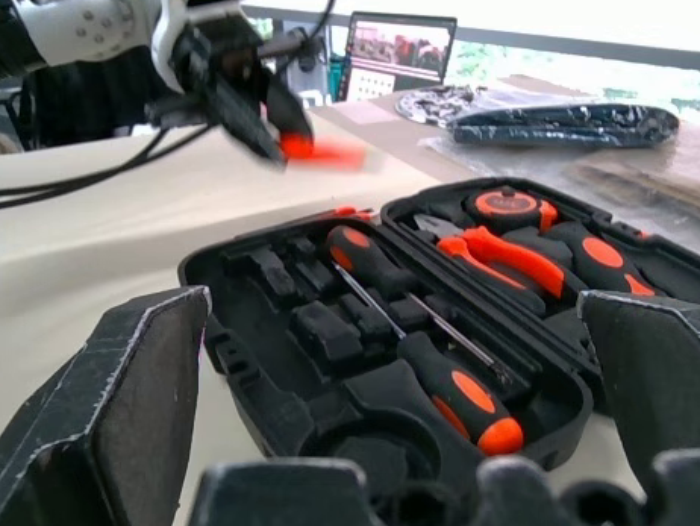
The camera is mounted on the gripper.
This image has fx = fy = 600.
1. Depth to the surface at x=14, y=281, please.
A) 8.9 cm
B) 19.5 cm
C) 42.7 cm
C) 42.7 cm
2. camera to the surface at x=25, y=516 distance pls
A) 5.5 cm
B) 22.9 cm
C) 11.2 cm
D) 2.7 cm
A) 5.5 cm
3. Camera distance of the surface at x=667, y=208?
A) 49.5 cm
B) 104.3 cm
A) 49.5 cm
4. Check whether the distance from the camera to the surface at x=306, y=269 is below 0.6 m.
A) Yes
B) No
A) Yes
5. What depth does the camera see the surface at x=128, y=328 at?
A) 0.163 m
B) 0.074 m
B) 0.074 m
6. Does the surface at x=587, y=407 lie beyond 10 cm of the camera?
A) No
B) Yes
B) Yes
